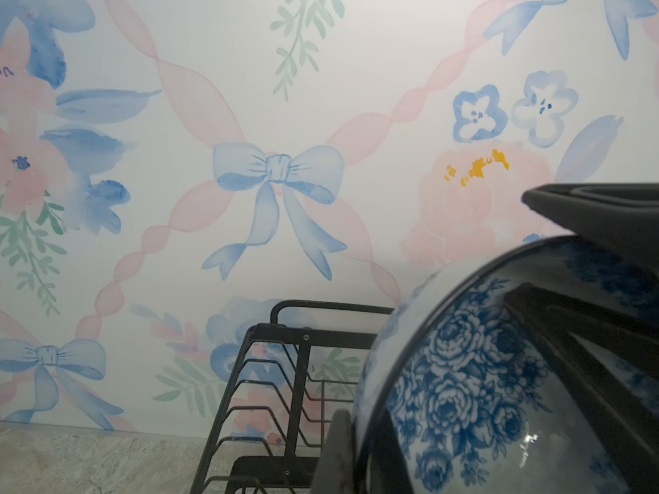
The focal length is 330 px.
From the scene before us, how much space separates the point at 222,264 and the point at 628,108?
0.495m

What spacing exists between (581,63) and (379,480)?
0.428 metres

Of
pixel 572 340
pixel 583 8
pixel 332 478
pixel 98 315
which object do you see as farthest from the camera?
pixel 98 315

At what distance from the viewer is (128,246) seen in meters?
0.416

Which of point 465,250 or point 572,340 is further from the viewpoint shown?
point 465,250

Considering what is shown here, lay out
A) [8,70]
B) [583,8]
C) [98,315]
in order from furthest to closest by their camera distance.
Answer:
[98,315] > [8,70] > [583,8]

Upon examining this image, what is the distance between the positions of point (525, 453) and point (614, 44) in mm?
400

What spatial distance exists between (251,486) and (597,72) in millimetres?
590

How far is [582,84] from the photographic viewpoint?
1.087ft

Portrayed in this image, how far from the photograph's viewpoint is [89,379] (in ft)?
1.602

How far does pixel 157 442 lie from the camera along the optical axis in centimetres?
48.7

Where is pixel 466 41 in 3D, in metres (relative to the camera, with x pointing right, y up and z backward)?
(0.141, 0.197, -0.324)

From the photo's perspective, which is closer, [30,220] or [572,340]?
[572,340]

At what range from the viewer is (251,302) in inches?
17.27

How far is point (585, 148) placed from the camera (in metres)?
0.354

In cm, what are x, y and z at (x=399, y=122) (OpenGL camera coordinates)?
(7.7, 12.8, -35.5)

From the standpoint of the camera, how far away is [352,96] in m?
0.347

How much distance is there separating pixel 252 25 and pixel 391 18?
0.446 ft

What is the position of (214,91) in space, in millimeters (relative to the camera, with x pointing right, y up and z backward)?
(-117, 150, -351)

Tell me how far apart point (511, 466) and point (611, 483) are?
0.034m

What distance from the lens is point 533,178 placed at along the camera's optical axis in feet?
1.211

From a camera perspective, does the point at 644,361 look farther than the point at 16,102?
No

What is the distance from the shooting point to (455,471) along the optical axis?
0.125 meters
